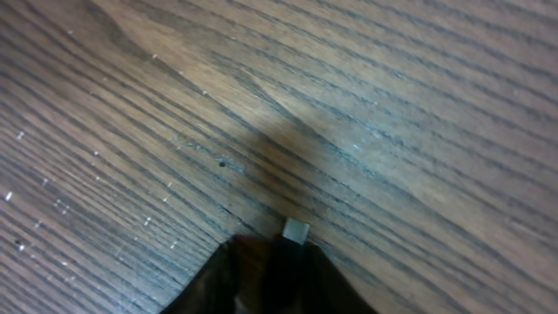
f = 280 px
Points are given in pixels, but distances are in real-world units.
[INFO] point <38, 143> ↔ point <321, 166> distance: 11 centimeters
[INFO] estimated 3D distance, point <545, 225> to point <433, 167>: 4 centimeters
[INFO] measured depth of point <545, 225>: 10 centimeters
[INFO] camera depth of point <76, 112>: 11 centimeters
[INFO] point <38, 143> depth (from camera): 11 centimeters
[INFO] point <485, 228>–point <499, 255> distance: 1 centimeter
